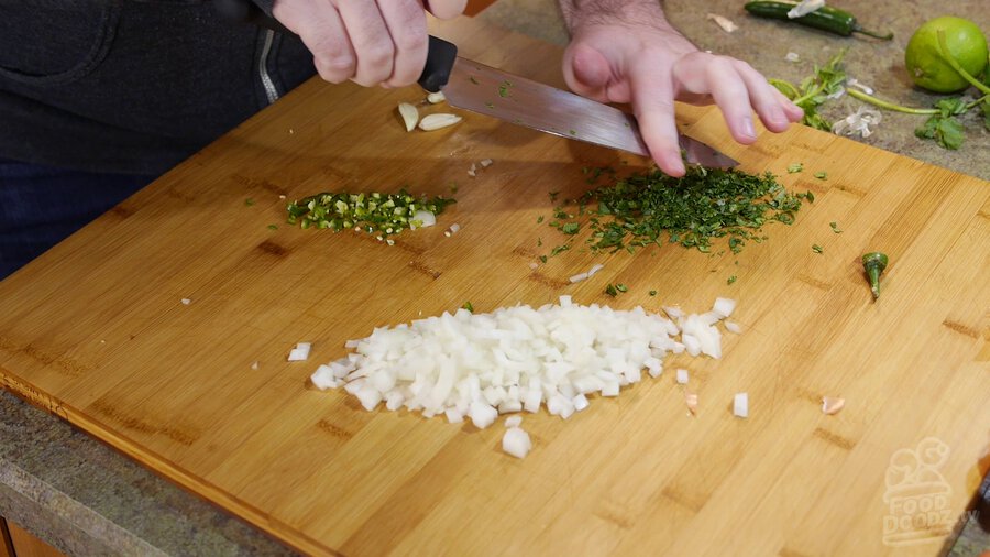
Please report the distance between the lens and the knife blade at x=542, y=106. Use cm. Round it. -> 99 centimeters.
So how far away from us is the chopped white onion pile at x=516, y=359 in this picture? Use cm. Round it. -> 87 centimeters.
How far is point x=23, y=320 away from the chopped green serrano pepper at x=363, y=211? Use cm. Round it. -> 21 centimeters.
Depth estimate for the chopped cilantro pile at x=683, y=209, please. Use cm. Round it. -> 98 centimeters.
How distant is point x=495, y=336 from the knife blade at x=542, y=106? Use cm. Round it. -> 18 centimeters.
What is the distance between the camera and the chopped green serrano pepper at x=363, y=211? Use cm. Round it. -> 98 centimeters.
